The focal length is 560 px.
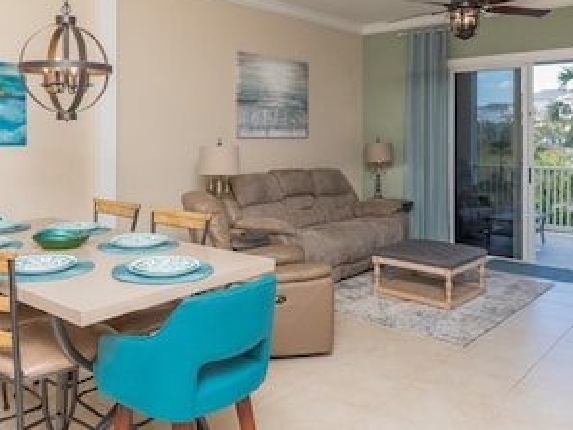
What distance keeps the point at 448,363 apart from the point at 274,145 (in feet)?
10.2

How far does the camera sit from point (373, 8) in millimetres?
6050

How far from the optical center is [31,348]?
208cm

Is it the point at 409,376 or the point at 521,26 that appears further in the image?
the point at 521,26

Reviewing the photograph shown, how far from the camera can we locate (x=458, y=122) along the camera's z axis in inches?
256

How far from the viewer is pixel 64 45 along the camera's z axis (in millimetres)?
2476

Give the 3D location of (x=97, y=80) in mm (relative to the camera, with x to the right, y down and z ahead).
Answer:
(-1449, -1035, 4089)

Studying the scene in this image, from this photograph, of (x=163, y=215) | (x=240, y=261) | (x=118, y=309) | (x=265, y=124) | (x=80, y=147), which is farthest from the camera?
(x=265, y=124)

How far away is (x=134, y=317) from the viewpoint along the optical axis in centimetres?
235

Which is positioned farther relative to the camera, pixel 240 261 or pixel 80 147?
pixel 80 147

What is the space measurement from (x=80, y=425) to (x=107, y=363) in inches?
45.1

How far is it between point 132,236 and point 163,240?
0.51ft

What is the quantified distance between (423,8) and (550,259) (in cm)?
303

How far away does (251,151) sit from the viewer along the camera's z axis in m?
5.77

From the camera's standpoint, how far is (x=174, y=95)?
485 centimetres

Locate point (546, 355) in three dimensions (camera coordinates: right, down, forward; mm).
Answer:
(1608, 846, 3787)

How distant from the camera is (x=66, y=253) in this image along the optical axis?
94.7 inches

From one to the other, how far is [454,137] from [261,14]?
264 cm

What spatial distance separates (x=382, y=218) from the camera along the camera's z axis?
6025mm

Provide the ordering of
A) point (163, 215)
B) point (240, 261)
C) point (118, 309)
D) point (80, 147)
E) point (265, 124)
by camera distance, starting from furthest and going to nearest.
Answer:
point (265, 124) > point (80, 147) > point (163, 215) > point (240, 261) > point (118, 309)

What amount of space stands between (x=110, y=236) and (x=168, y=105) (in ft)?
7.43

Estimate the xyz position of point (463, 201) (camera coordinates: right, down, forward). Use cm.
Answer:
(202, -19, 666)
